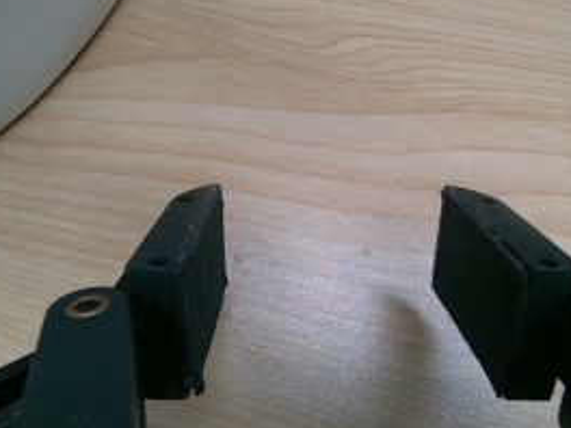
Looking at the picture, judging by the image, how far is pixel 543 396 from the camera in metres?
0.076

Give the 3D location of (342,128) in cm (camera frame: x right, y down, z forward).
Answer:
(1.8, -2.7, 14.9)

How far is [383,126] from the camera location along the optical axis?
15.0cm

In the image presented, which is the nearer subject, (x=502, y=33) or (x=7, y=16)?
(x=7, y=16)

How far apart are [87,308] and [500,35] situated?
177 millimetres

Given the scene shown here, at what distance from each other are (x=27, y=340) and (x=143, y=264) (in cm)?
5.8

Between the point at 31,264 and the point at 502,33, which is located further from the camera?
the point at 502,33

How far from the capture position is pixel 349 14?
0.591 ft

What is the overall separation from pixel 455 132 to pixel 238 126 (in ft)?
0.228

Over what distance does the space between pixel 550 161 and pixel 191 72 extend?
12.0cm

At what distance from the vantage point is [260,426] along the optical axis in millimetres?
102

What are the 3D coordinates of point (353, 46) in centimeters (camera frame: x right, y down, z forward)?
(2.5, -6.1, 17.0)

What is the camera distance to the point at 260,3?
181mm

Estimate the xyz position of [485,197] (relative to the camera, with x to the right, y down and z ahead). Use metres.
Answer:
(0.039, -0.003, 0.092)

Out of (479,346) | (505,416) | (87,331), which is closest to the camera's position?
(87,331)

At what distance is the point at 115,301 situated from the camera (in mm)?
68

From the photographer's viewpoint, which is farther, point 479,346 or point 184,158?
point 184,158

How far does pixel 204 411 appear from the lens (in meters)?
0.103

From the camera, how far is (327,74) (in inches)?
6.36

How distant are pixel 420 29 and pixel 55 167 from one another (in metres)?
0.138

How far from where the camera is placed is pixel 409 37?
0.175 m

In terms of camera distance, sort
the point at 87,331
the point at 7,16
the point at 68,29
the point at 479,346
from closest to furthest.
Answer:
the point at 87,331 < the point at 479,346 < the point at 7,16 < the point at 68,29

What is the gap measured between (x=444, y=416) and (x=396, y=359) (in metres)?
0.016
